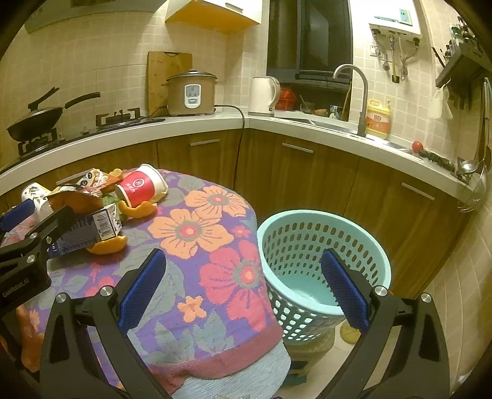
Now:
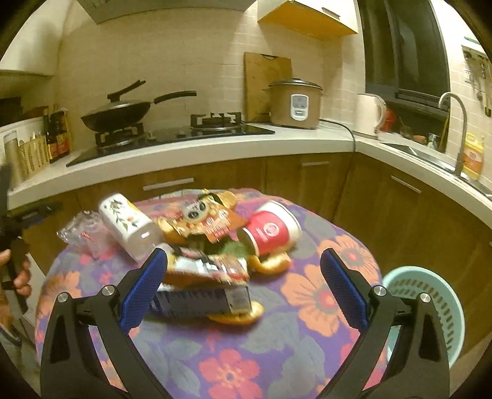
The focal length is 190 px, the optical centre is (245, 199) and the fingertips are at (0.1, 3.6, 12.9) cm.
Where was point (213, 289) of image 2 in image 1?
[86, 217]
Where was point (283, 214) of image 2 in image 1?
[150, 173]
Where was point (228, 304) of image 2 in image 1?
[97, 230]
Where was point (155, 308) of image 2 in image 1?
[54, 249]
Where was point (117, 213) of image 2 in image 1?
[33, 194]
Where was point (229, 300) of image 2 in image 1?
[97, 225]
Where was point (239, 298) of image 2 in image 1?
[103, 222]
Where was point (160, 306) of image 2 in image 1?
[57, 246]
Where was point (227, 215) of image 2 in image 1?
[107, 178]
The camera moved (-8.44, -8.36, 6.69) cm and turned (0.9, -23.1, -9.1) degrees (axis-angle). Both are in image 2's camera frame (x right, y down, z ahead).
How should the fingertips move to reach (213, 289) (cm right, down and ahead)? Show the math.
In image 1: (86, 217)
Lens distortion: too large to triangulate
Depth: about 16.2 cm
Right of the camera: about -3.0 cm
Down from the camera: about 8.4 cm
From the fingertips = (right, down, depth) - fingertips = (-3.0, 8.4, 16.2) - (0.1, 3.6, 12.9) = (-3.1, 4.8, 3.3) cm
Between the fingers? no
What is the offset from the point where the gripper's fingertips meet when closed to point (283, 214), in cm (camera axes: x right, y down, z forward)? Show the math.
In image 1: (150, 173)
Lens distortion: too large to triangulate
Depth: about 27.5 cm
Right of the camera = (x - centre x) * depth / focal length = (283 - 245) * 27.5 / 190 = 5.5 cm
Down from the camera = (y - centre y) * depth / focal length = (214 - 199) * 27.5 / 190 = 2.2 cm
From the fingertips = (right, down, depth) - fingertips = (5.5, 2.2, 27.5) - (0.1, 3.6, 12.9) = (5.4, -1.4, 14.6) cm
Between the fingers? no
